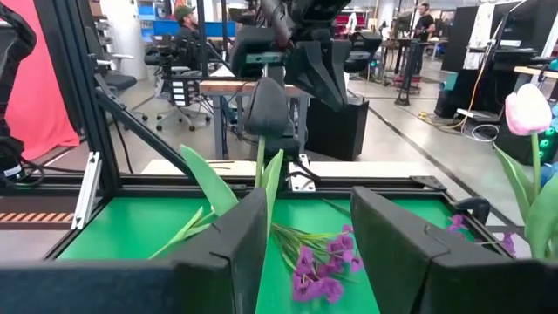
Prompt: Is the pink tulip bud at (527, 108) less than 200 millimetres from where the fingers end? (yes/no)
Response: no

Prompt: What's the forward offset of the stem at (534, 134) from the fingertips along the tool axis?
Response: 158 millimetres

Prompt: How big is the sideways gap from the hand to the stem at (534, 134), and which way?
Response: right by 230 millimetres

